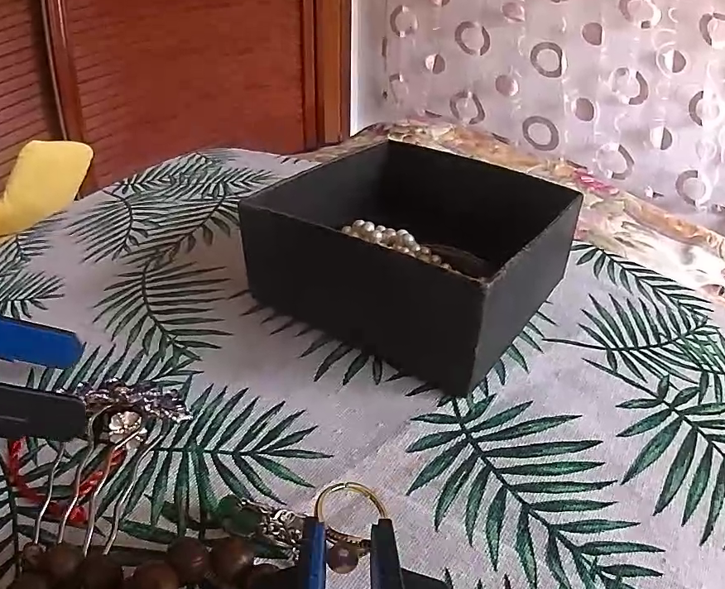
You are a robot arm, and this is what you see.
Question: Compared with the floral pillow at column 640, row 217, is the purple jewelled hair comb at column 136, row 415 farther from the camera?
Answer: No

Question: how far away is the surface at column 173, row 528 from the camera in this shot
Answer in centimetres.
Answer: 15.4 cm

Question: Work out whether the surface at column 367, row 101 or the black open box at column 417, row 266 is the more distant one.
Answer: The surface at column 367, row 101

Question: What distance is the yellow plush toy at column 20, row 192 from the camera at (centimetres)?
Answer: 55.9 cm

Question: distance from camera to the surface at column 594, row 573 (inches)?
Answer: 5.5 in

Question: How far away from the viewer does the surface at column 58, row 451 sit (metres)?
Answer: 0.181 m

